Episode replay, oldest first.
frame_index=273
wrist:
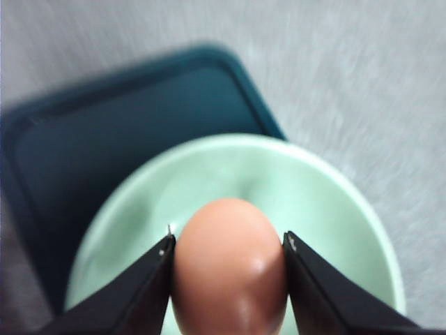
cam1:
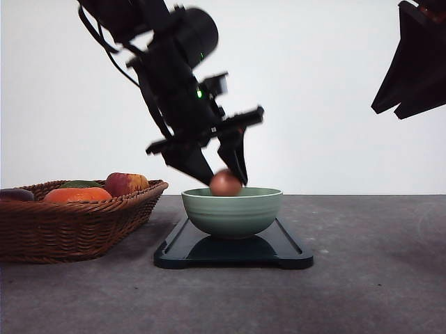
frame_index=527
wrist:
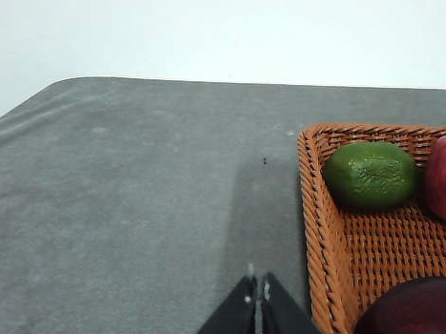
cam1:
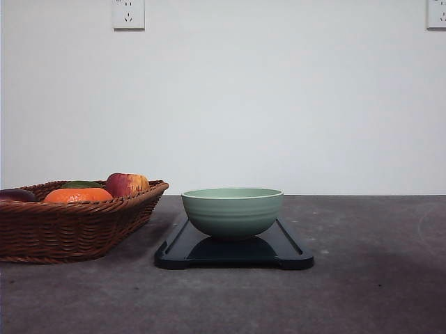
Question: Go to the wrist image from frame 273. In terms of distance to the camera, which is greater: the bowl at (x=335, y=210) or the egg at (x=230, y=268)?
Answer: the bowl

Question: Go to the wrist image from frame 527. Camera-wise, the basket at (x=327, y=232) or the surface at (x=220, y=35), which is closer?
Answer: the basket at (x=327, y=232)

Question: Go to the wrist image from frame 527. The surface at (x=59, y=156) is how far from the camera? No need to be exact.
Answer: 0.50 meters

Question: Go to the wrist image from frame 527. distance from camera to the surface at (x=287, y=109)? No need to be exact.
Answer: 0.63 meters

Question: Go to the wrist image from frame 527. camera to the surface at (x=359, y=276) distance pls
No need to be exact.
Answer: 0.29 meters

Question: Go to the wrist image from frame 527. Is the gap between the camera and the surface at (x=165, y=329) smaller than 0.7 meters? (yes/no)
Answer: yes

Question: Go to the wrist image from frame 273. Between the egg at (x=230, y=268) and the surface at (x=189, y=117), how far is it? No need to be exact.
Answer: 0.13 meters

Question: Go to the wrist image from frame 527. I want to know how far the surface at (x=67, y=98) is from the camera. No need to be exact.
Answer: 0.69 meters

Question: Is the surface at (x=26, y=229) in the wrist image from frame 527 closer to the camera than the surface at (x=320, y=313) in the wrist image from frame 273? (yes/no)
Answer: no

